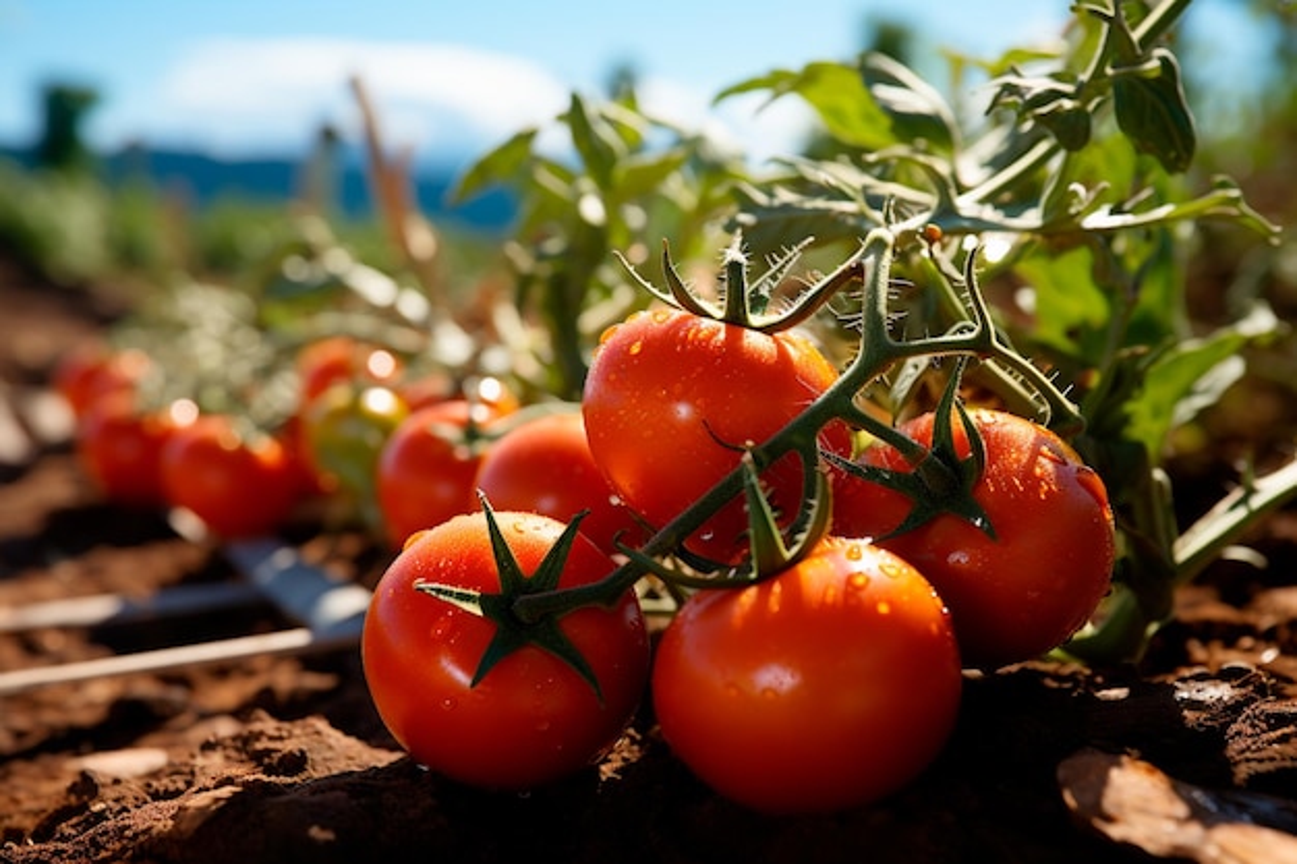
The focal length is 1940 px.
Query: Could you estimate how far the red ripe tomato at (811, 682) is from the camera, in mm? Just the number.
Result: 423
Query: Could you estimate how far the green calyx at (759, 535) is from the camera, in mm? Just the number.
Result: 428
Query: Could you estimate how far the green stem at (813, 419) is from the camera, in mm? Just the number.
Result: 441
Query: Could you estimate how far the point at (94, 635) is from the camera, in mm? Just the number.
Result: 861
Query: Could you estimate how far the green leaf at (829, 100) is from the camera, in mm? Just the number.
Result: 619
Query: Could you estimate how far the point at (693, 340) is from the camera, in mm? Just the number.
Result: 468
